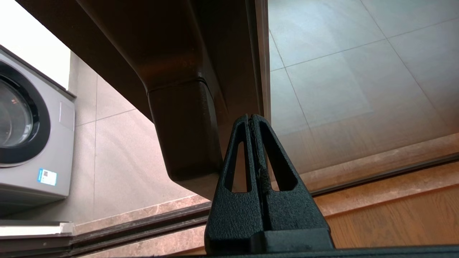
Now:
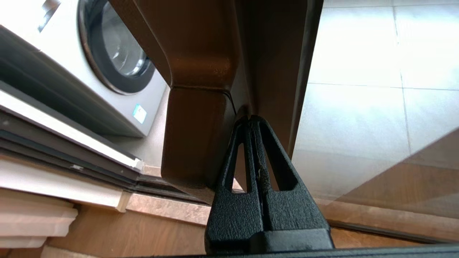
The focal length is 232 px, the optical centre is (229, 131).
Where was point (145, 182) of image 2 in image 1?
[80, 242]
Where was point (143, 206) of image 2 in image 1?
out of view
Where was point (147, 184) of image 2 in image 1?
[83, 243]
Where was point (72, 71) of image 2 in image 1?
out of view
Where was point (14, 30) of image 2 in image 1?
out of view
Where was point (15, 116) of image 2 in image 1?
out of view
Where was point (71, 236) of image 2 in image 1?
out of view
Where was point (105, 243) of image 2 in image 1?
out of view
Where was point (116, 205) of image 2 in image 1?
out of view
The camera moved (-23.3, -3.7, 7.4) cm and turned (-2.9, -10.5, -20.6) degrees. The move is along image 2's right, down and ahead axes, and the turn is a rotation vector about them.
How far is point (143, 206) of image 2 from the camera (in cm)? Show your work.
Match in image 1: out of view, so can't triangulate
Depth by eye ≈ 126.3 cm
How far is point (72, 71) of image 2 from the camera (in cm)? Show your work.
Match in image 1: out of view, so can't triangulate
Depth by eye ≈ 80.4 cm
